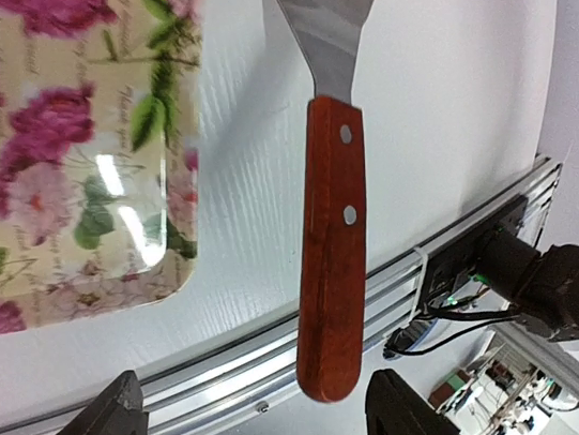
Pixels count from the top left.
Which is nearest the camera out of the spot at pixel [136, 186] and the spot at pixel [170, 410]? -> spot at pixel [136, 186]
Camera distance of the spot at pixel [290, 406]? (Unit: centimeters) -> 30.7
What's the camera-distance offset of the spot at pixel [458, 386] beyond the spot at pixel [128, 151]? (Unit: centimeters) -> 45.1
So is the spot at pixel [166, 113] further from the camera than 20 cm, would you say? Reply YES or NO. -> NO
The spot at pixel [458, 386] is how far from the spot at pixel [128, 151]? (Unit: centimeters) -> 68.8
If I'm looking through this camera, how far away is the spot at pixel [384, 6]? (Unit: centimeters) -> 17.8
